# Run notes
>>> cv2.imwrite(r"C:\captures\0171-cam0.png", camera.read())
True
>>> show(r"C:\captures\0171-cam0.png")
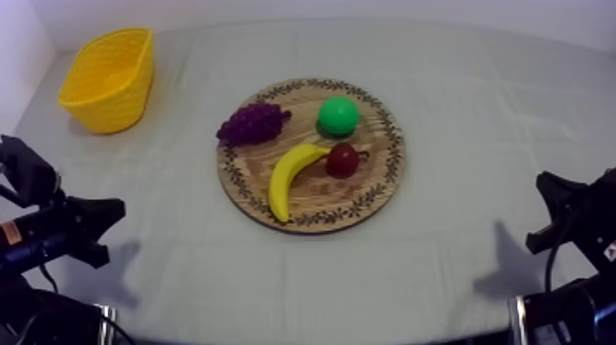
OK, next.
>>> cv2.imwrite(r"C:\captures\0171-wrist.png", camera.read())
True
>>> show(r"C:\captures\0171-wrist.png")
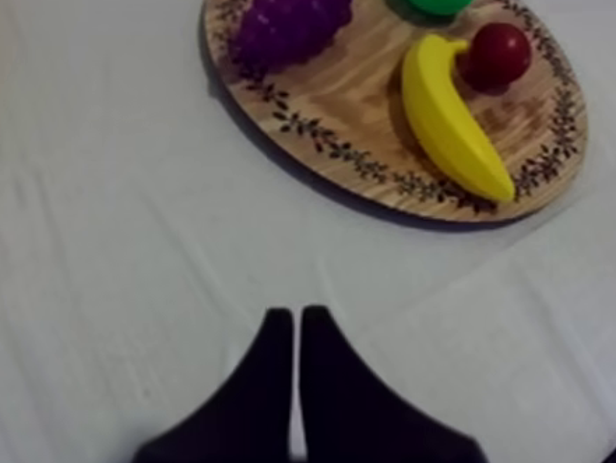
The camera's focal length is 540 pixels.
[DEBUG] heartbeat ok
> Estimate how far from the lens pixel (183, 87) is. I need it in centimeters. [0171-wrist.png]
The camera is separated from pixel (183, 87) by 35.6 cm.
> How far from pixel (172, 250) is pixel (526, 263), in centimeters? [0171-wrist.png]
The Euclidean distance from pixel (526, 263) to pixel (172, 250) measures 23.3 cm.
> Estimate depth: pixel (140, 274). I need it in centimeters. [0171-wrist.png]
The depth at pixel (140, 274) is 29.0 cm.
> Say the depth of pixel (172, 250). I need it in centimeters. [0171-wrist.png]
In camera coordinates, pixel (172, 250) has a depth of 30.1 cm.
